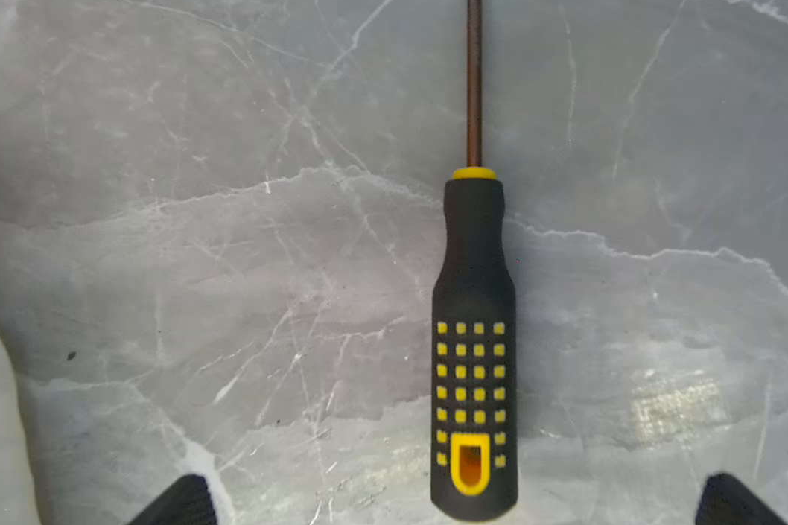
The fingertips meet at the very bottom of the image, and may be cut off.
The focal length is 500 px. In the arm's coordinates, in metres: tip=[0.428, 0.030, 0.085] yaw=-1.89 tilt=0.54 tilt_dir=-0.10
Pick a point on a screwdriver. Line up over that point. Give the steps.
Screwdriver: at (473, 298)
Going straight down, the gripper lands at: (481, 422)
Gap right in the image ~ -0.003 m
Gap up in the image ~ 0.031 m
Image right, in the arm's axes = (cos(yaw), sin(yaw)) = (cos(-1.89), sin(-1.89)) = (-0.314, -0.949)
Image up, in the arm's axes = (-sin(yaw), cos(yaw)) = (0.949, -0.314)
Move = gap right * image right + gap up * image up = -0.003 * (-0.314, -0.949) + 0.031 * (0.949, -0.314) = (0.030, -0.007) m
Goal = tip + move = (0.428, 0.030) + (0.030, -0.007) = (0.458, 0.023) m
Length of the move = sqrt(0.030**2 + (-0.007)**2) = 0.031 m
Already lined up (within 0.02 m)? 0.031 >= 0.02, so no
